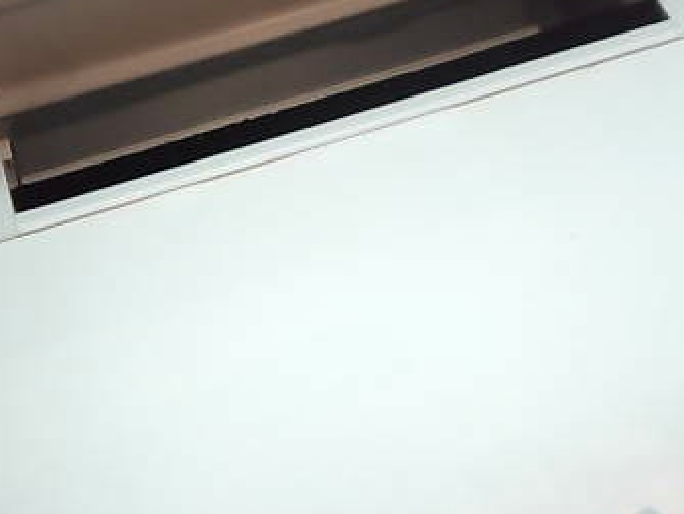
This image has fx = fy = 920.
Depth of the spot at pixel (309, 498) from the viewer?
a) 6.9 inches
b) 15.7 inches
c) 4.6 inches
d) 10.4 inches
b)
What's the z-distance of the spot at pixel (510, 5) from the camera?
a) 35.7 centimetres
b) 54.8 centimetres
b)
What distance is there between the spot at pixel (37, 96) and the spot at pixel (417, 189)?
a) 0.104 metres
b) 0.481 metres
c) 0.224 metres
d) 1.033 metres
c)
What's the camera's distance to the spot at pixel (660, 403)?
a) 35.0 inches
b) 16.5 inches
b)
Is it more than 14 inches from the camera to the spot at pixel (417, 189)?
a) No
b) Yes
b)
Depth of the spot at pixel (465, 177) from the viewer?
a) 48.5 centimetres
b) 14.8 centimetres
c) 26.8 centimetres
a)
